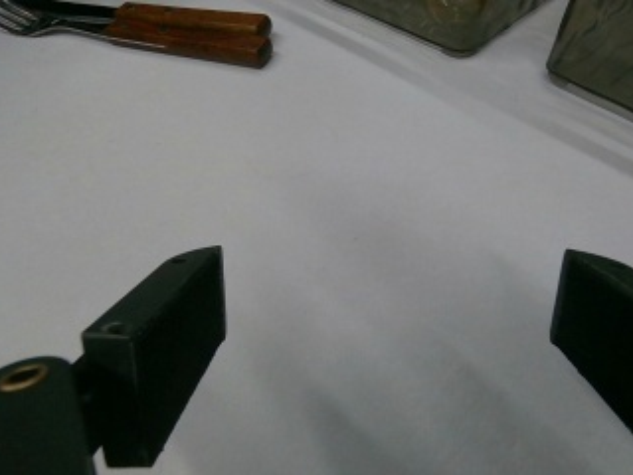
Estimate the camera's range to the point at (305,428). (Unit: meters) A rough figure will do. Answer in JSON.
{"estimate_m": 0.12}
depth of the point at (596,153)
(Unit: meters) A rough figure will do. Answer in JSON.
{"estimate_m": 0.16}
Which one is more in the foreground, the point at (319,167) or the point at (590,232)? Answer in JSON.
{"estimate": "point at (590,232)"}
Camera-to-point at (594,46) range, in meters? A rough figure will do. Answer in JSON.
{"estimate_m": 0.17}
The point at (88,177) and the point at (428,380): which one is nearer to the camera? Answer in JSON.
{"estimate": "point at (428,380)"}
